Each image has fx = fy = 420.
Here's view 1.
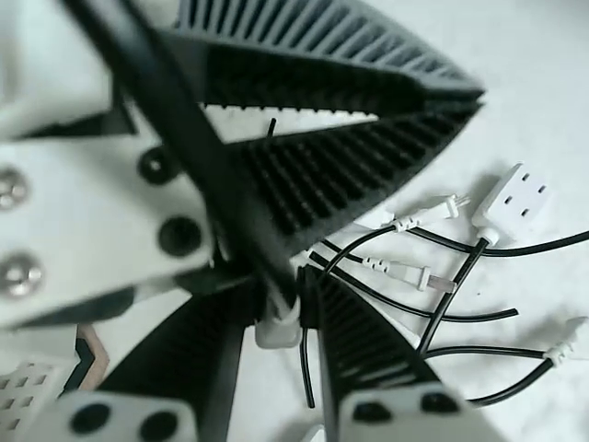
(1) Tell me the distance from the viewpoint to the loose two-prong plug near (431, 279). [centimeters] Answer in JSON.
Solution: {"value_cm": 24.5}
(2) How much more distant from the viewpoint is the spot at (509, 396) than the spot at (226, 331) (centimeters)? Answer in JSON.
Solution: {"value_cm": 11.3}
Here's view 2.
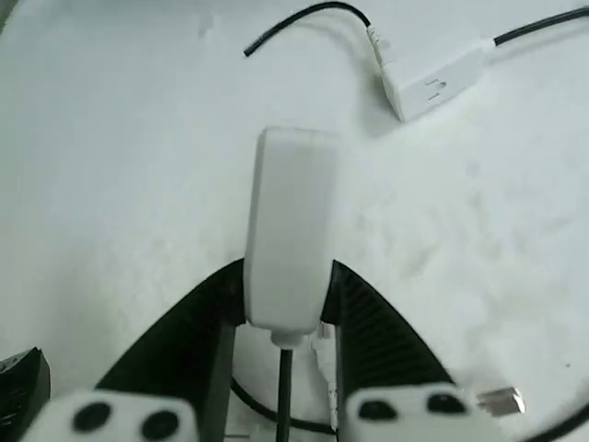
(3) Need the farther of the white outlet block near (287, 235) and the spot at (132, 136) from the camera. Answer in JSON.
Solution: {"value": "spot at (132, 136)"}
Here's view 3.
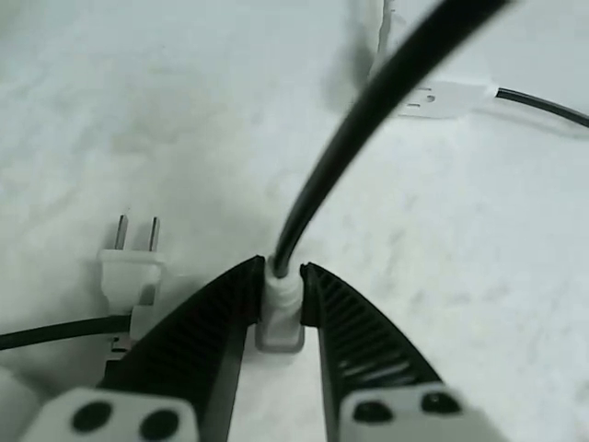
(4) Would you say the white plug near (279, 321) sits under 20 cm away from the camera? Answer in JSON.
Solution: {"value": true}
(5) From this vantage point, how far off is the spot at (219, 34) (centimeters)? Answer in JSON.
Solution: {"value_cm": 21.8}
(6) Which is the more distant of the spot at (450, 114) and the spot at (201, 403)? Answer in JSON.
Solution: {"value": "spot at (450, 114)"}
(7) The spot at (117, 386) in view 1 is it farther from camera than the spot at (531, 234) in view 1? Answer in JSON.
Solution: {"value": false}
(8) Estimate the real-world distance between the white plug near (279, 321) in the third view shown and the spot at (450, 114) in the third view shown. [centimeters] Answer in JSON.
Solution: {"value_cm": 13.4}
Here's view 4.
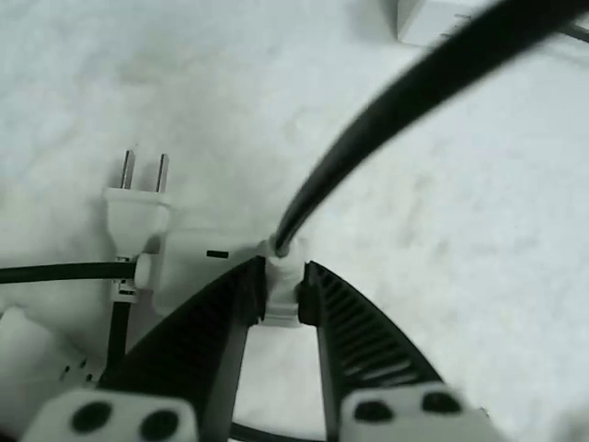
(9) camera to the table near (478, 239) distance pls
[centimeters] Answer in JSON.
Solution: {"value_cm": 16.3}
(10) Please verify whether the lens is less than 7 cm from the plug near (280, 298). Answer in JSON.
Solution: {"value": false}
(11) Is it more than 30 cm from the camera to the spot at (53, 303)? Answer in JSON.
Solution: {"value": false}
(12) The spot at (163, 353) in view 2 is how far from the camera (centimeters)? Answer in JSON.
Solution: {"value_cm": 9.2}
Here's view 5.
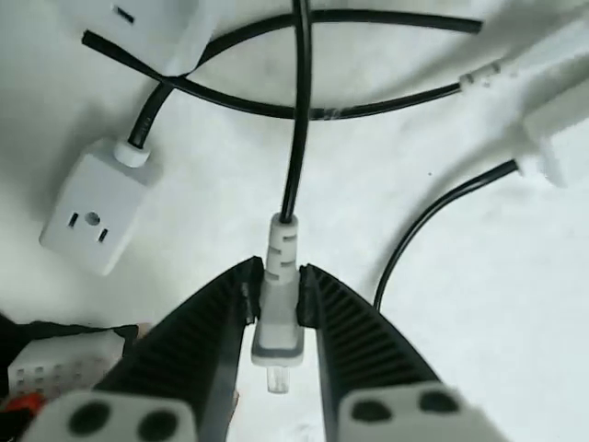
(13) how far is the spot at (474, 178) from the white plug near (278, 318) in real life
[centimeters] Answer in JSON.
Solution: {"value_cm": 9.0}
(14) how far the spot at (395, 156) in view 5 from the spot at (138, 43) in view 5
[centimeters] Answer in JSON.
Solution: {"value_cm": 9.7}
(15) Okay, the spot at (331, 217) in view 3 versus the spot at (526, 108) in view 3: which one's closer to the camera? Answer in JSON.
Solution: {"value": "spot at (331, 217) in view 3"}
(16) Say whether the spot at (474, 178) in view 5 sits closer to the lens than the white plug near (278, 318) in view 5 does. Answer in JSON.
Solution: {"value": false}
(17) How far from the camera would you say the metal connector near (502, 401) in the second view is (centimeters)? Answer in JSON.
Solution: {"value_cm": 17.1}
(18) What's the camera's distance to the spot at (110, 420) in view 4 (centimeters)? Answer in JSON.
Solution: {"value_cm": 7.1}
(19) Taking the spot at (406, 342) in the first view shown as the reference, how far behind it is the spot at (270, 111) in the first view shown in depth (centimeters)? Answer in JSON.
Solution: {"value_cm": 21.2}
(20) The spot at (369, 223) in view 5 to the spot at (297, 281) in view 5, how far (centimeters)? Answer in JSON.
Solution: {"value_cm": 6.0}
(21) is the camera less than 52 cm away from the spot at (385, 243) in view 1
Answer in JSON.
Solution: {"value": true}
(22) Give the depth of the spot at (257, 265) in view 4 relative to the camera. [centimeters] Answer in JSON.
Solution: {"value_cm": 13.0}
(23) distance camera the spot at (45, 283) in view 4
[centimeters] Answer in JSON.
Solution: {"value_cm": 14.8}
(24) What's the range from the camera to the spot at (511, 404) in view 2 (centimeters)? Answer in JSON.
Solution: {"value_cm": 16.9}
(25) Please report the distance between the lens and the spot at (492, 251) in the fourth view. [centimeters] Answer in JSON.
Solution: {"value_cm": 16.3}
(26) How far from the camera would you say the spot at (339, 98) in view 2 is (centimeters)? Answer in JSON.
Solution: {"value_cm": 27.1}
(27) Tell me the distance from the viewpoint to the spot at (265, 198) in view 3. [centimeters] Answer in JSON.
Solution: {"value_cm": 18.4}
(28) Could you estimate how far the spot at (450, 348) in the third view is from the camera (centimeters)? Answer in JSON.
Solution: {"value_cm": 16.4}
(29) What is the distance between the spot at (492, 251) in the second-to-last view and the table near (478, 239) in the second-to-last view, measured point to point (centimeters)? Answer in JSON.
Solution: {"value_cm": 0.7}
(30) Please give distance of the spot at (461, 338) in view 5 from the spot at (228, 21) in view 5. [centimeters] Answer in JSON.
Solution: {"value_cm": 17.3}
